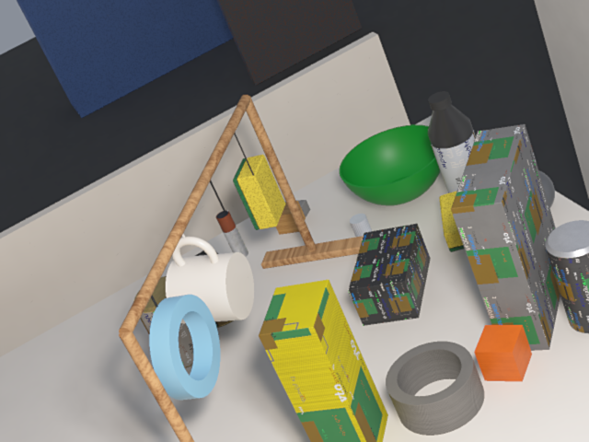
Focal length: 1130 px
Q: Please tell me the depth of the bottle located at column 449, row 138 as seen from the camera. Give it in m. Tell me briefly.
A: About 1.6 metres from the camera.
Q: How far back from the lens is the sponge located at column 259, row 192? Give it in m. Answer in a sentence.
A: The depth is 1.5 metres.
Q: Determine whether point column 230, row 261 is positioned at a distance of less than 3 metres from the camera. Return a boolean.
A: true
Q: Could you estimate how far point column 399, row 313 is from the camera? Give it in m. Tell me briefly.
A: Somewhere near 1.4 metres.
Q: Depth of the mug located at column 213, row 280 from the viewer? Give it in m. Tell me briefly.
A: Looks like 1.3 metres.
Q: Along the viewing direction, how far away is point column 545, row 238? Give it in m. Answer in a sentence.
A: Its depth is about 1.3 metres.
